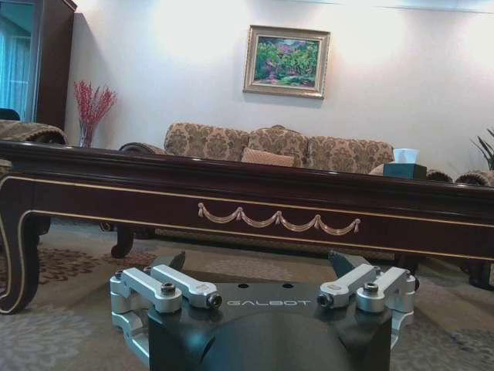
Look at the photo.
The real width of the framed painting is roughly 0.80 m.
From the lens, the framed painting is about 2.97 m away.
